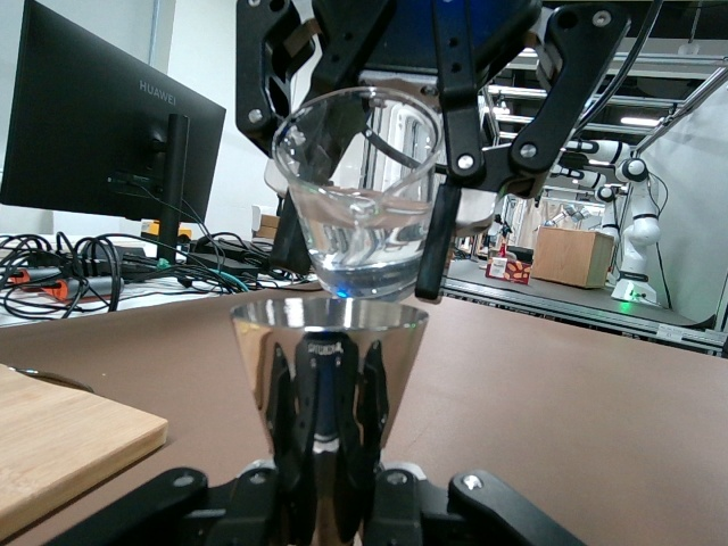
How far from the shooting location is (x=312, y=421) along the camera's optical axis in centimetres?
10.0

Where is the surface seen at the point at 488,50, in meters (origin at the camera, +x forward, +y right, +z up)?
(0.173, 0.048, 0.090)

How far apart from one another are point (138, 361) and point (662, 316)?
6.659ft

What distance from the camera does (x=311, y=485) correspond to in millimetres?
103

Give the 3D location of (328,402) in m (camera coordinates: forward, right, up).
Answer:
(0.099, -0.009, -0.028)

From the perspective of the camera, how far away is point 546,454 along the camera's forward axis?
38.9cm

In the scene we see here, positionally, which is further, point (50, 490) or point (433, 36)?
point (50, 490)

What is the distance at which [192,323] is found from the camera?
23.78 inches

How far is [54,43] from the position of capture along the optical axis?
0.71m

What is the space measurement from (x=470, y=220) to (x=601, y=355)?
806 mm

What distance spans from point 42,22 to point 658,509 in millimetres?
993

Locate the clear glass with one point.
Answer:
[362,195]

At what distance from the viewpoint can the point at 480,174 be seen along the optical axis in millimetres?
162

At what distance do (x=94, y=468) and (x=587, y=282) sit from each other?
2.79 meters

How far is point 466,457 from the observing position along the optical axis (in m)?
0.36

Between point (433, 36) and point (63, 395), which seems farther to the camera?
point (63, 395)

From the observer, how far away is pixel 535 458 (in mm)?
376

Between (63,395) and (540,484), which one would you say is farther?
(540,484)
